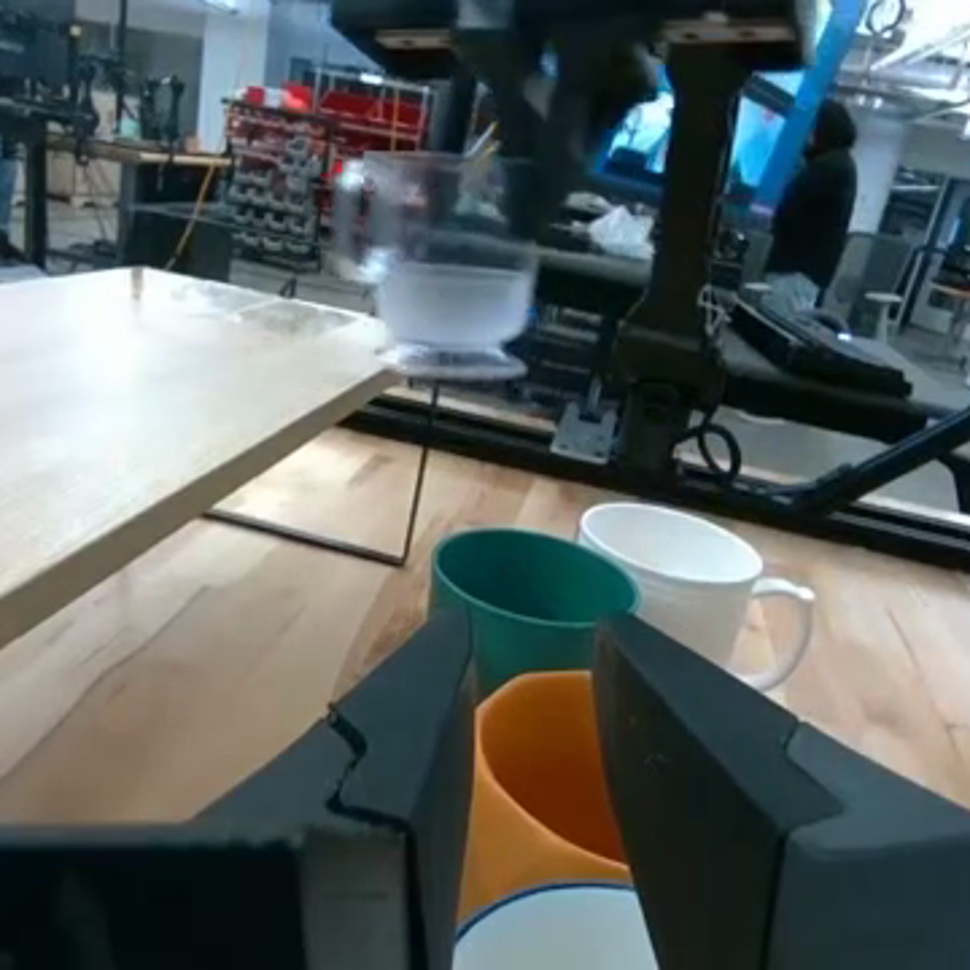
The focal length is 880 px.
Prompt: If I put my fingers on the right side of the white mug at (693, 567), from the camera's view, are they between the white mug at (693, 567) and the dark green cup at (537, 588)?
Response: No.

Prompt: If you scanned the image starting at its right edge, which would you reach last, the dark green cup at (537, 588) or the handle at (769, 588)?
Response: The dark green cup.

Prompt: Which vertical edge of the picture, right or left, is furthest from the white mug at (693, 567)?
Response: Left.

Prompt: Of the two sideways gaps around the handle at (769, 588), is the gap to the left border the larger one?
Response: Yes.

